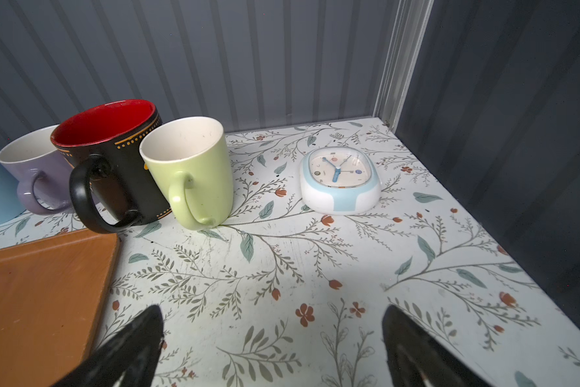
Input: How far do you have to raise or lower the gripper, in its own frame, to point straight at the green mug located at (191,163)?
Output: 2.0 cm up
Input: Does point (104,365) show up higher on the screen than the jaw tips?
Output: no
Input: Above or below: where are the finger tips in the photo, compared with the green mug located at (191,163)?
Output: below
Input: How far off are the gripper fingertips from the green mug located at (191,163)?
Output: 14.3 cm
